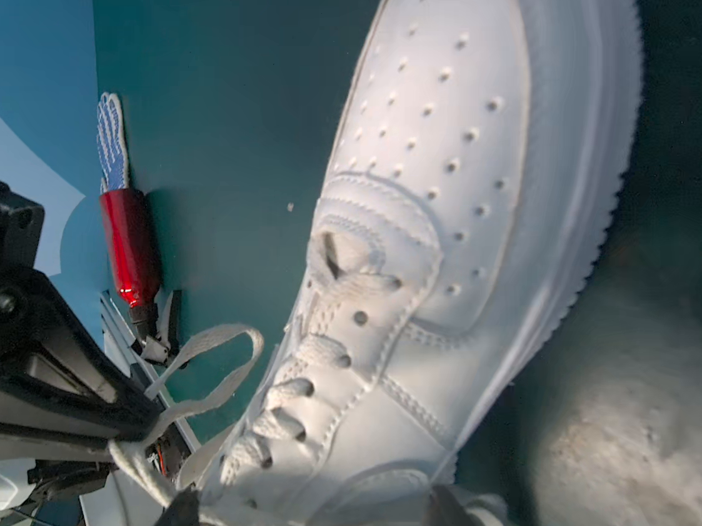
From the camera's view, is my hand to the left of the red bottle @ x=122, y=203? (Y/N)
N.
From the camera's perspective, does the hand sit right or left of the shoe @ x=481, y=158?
Left.
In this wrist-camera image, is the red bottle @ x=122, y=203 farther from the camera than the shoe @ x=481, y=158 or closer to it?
Farther.
